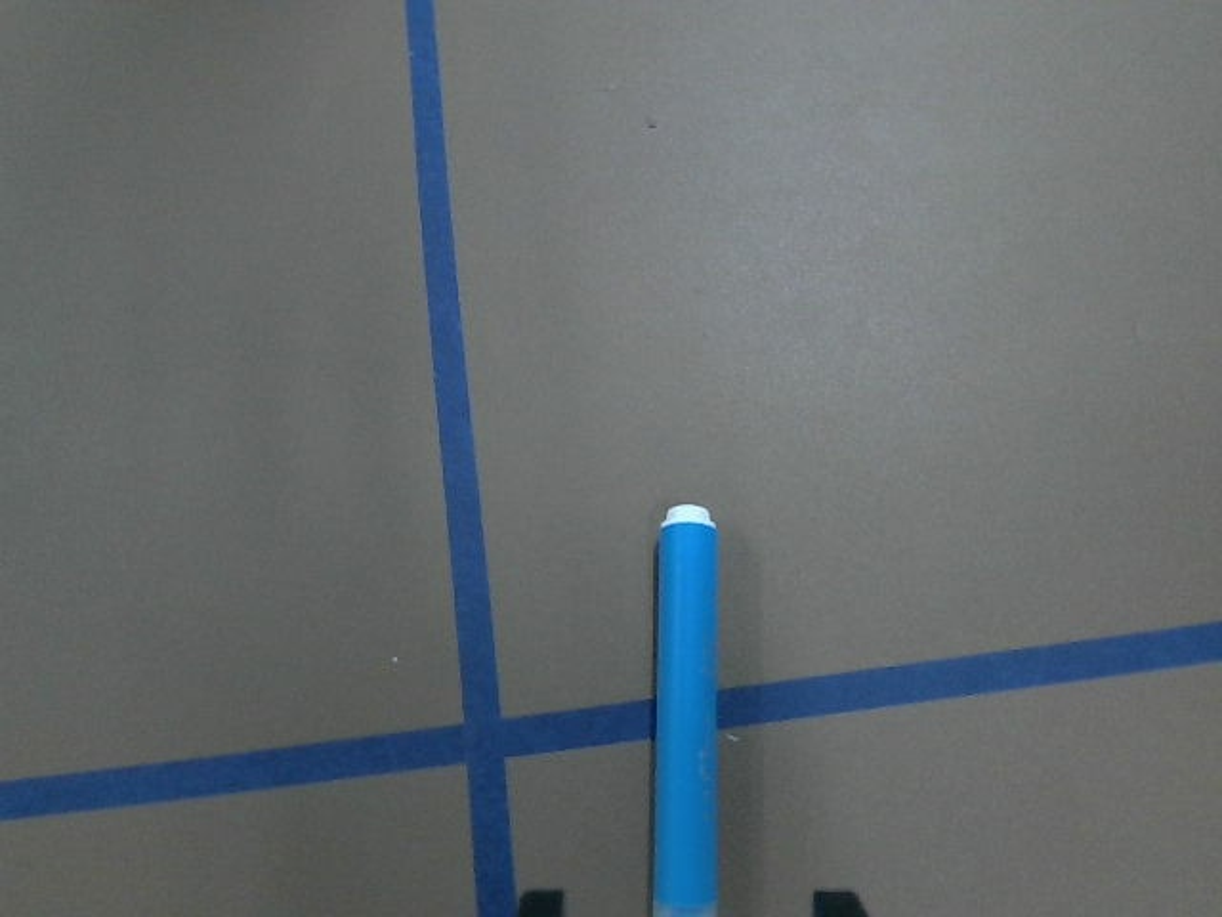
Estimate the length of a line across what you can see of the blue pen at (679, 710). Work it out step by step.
True span ~ 1.5 cm
Opposite edges: (657, 710), (715, 710)
Span in pixels = 715 - 657 = 58 px
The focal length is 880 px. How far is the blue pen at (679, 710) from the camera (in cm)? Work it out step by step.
Distance = focal length * true span / span in pixels = 880 * 1.5 / 58 = 22.8 cm
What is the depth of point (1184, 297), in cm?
26.3
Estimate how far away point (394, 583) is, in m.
0.248
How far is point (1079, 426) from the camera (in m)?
0.253
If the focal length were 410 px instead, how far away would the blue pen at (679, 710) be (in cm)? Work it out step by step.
Distance = focal length * true span / span in pixels = 410 * 1.5 / 58 = 10.6 cm
